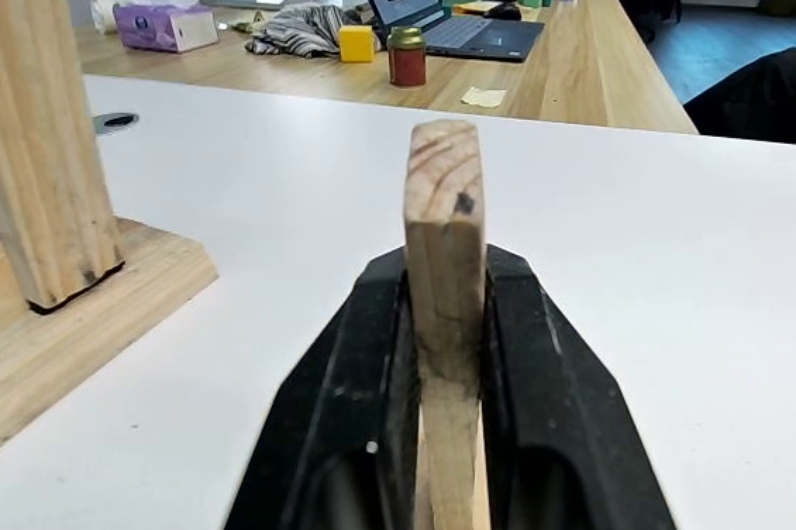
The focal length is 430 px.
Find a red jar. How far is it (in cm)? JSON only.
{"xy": [406, 42], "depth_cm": 54.0}
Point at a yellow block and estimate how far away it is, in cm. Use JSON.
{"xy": [355, 38], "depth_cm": 64.0}
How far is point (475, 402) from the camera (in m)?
0.085
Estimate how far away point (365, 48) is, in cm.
64.9
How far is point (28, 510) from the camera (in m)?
0.140
